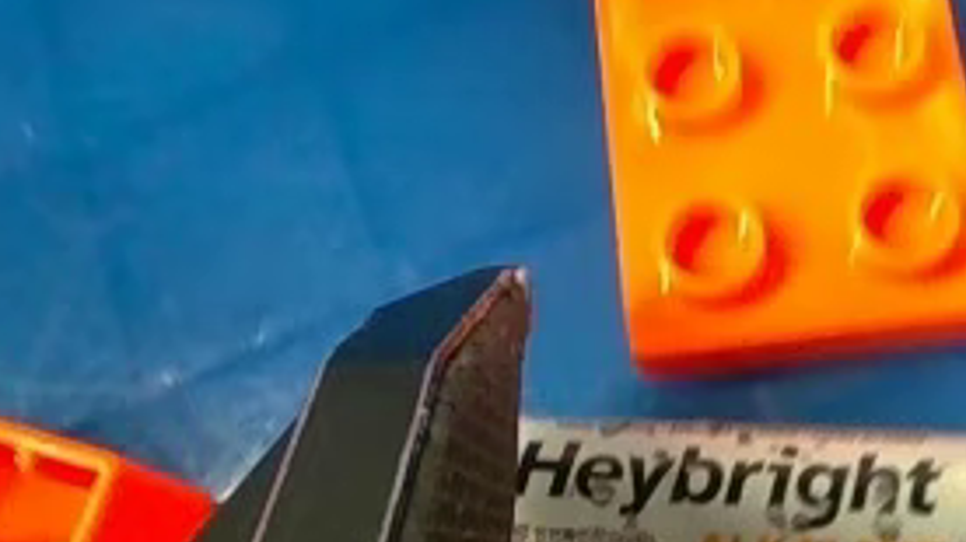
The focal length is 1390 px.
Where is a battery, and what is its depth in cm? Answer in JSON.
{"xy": [768, 522], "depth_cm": 11.1}
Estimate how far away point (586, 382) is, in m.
0.13
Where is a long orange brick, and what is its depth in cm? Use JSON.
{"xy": [792, 36], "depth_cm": 12.7}
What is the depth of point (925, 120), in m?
0.12
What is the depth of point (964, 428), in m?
0.12
